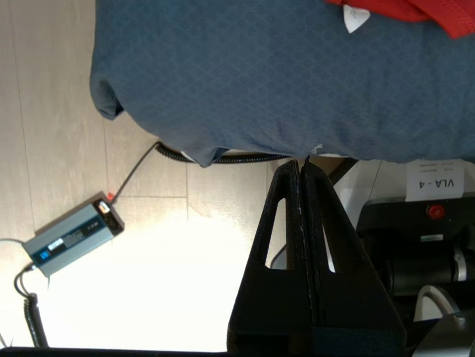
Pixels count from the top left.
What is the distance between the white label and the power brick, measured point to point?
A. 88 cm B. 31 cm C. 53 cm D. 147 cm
A. 88 cm
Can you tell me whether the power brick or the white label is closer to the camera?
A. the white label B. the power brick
A. the white label
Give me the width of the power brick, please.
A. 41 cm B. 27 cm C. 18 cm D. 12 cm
D. 12 cm
